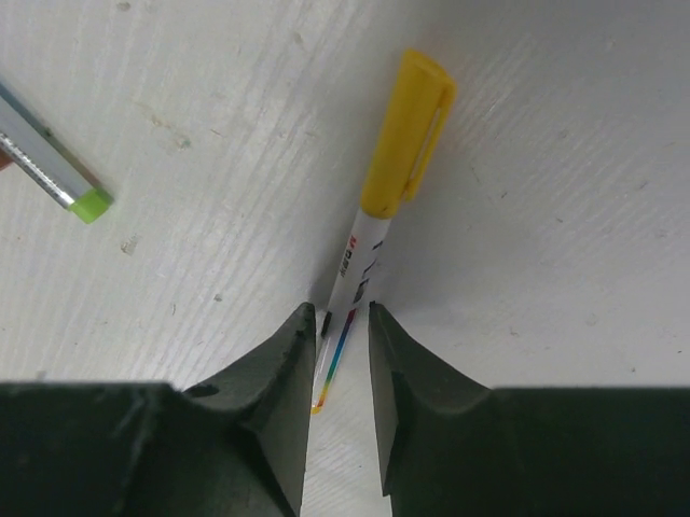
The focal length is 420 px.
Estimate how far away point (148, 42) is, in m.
0.106
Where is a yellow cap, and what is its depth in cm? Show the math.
Position in the image: (423, 97)
Edge pixels: (386, 217), (433, 61)
Size in the image = √((433 − 386)² + (217 − 61)²) = 163 px
True size ≈ 4.2 cm
Distance = focal length × true size / size in the image = 420 × 4.2 / 163 = 10.8 cm
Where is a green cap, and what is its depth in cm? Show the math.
Position in the image: (90, 207)
Edge pixels: (79, 217), (104, 191)
Size in the image = √((104 − 79)² + (217 − 191)²) = 36 px
True size ≈ 1.1 cm
Distance = focal length × true size / size in the image = 420 × 1.1 / 36 = 12.8 cm
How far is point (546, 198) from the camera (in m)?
0.119
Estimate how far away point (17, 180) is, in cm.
13.5
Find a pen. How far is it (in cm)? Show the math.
Position in the image: (23, 142)
Edge pixels: (28, 174), (53, 149)
Size in the image = √((53 − 28)² + (174 − 149)²) = 35 px
True size ≈ 1.0 cm
Distance = focal length × true size / size in the image = 420 × 1.0 / 35 = 12.0 cm
